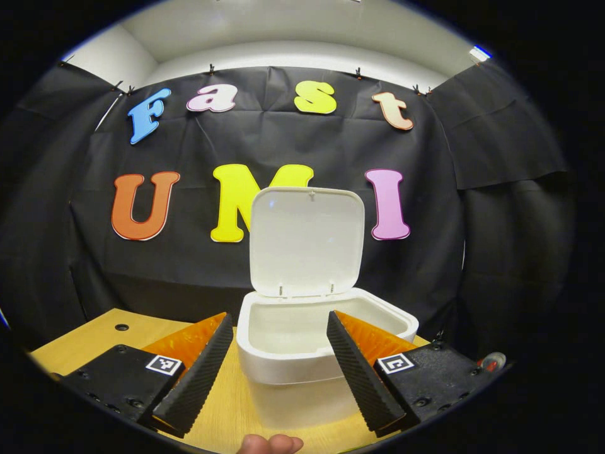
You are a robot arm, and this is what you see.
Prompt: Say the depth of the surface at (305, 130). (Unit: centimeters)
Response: approximately 77.4 centimeters

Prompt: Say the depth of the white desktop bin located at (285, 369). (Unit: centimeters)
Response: approximately 13.1 centimeters

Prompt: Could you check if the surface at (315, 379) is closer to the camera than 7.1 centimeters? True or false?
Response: false

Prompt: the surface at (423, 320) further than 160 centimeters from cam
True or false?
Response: false

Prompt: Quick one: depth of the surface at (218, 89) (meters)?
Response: approximately 0.675 meters

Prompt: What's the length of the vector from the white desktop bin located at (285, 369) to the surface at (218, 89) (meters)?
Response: approximately 1.093 meters

